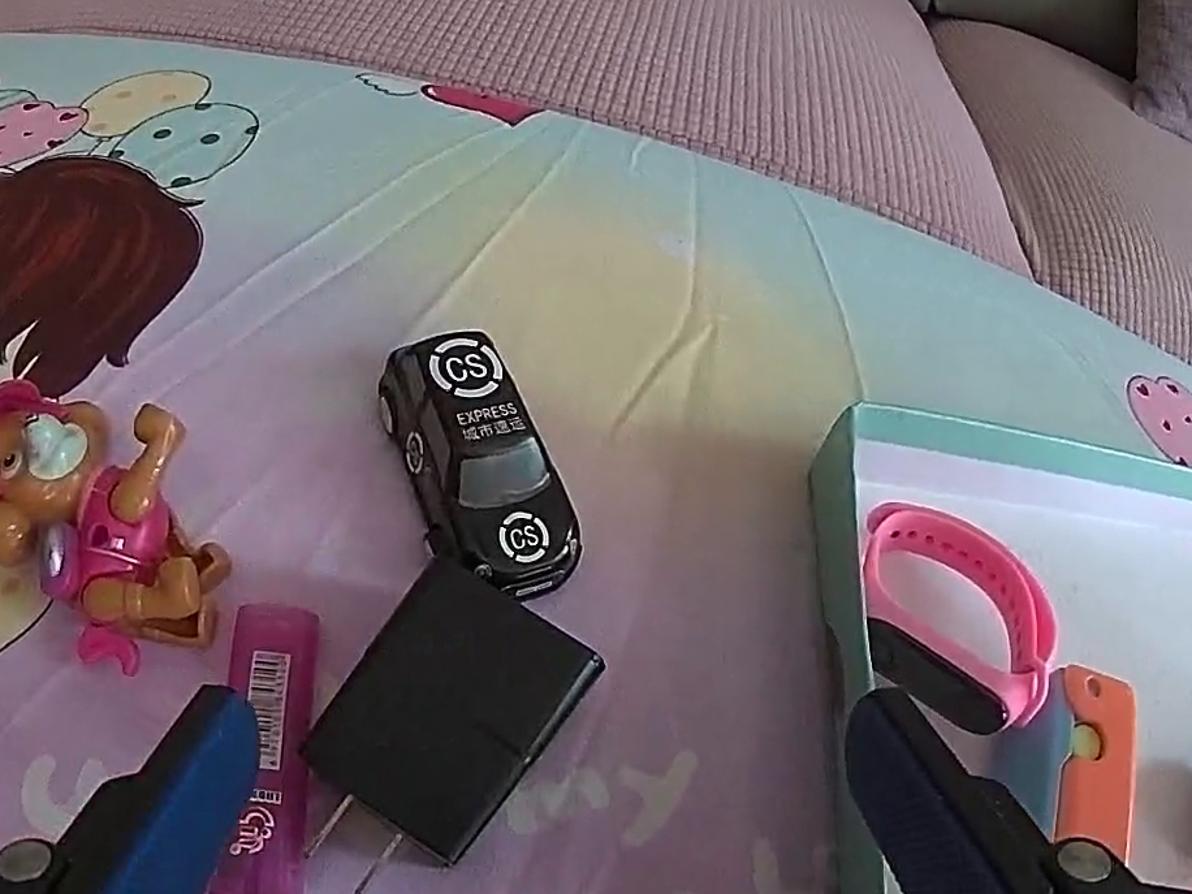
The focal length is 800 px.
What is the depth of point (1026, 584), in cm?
17.7
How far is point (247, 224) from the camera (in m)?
0.244
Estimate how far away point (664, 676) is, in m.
0.182
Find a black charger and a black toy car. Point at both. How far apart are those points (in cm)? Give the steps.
Black charger: at (467, 685), depth ≈ 14.9 cm
Black toy car: at (496, 508), depth ≈ 18.0 cm
Offset across the image ≈ 3.3 cm
Depth offset = 18.0 − 14.9 = 3.1 cm
Distance = √(offset across the image² + depth offset²) = √(3.3² + 3.1²) = 4.5 cm
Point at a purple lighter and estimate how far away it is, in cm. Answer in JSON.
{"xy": [258, 890], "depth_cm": 13.4}
